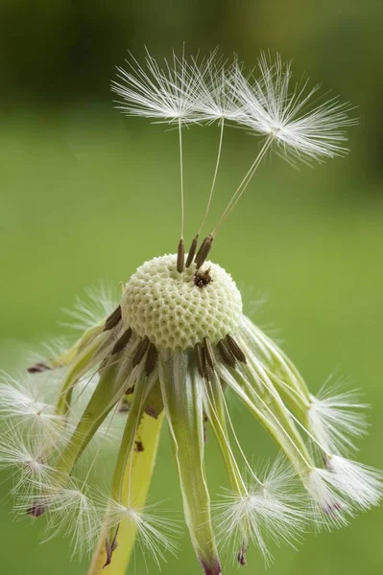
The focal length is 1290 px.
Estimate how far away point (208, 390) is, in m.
0.114
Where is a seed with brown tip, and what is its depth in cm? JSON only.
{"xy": [203, 250], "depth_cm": 11.7}
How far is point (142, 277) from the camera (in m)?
0.116
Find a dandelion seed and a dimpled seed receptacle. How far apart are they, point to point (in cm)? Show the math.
Dandelion seed: pixel (292, 112), depth ~ 12.6 cm
Dimpled seed receptacle: pixel (180, 304), depth ~ 11.3 cm
Gap in the image plane ~ 2.2 cm
Depth gap = 12.6 - 11.3 = 1.3 cm
Straight-line distance = sqrt(gap in the image plane**2 + depth gap**2) = sqrt(2.2**2 + 1.3**2) = 2.6 cm
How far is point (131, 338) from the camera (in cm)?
11.6
